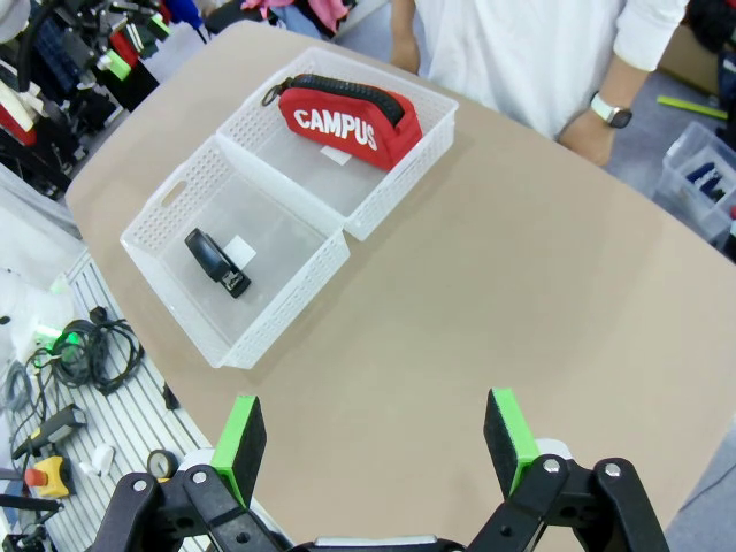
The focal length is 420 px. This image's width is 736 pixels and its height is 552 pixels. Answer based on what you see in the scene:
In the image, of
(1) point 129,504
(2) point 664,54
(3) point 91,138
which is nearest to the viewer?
(1) point 129,504

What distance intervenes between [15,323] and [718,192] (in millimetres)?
2292

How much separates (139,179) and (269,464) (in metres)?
0.575

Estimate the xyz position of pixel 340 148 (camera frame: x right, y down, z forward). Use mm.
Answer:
(-39, -194, 581)

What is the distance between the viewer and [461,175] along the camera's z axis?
1.735ft

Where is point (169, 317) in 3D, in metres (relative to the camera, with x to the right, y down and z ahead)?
(-0.288, 0.049, 0.560)

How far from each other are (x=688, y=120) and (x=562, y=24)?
1631mm

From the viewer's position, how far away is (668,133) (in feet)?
4.721

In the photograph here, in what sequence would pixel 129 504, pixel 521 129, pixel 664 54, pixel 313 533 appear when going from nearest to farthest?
pixel 129 504, pixel 313 533, pixel 521 129, pixel 664 54

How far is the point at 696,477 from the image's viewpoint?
321 millimetres

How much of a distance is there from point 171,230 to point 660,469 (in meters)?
0.729

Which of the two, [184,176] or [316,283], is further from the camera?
[184,176]

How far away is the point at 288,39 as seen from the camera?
751 millimetres

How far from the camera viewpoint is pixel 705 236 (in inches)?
50.61

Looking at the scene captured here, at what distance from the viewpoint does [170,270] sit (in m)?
0.586

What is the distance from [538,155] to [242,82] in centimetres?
56.8

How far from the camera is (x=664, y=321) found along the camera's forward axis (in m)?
0.397

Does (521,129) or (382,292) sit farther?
(521,129)

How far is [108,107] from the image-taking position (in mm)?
2620

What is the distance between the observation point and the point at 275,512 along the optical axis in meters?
0.425

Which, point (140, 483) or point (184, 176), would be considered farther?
point (184, 176)

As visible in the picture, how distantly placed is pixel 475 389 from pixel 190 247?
409 millimetres

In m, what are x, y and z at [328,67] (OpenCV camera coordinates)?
(-0.063, -0.345, 0.603)
